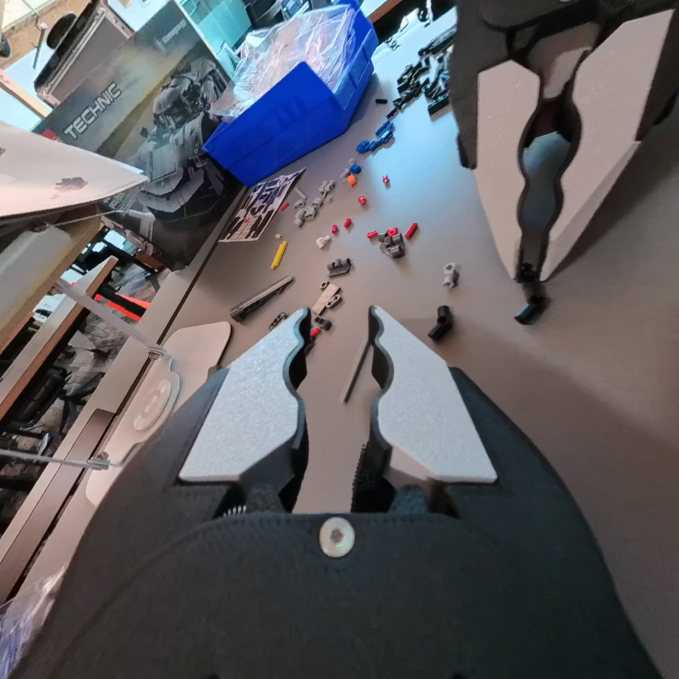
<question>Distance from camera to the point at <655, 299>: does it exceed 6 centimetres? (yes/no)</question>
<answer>Yes</answer>
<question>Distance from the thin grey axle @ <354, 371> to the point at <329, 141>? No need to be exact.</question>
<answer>roughly 44 centimetres</answer>
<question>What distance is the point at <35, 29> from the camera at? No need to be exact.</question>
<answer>Somewhere near 495 centimetres.</answer>
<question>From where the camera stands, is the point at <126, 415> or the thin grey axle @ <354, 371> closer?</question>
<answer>Pretty sure it's the thin grey axle @ <354, 371>.</answer>
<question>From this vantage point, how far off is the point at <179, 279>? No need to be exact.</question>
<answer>Roughly 57 centimetres.</answer>
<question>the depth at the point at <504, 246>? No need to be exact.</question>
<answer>16 centimetres from the camera.</answer>
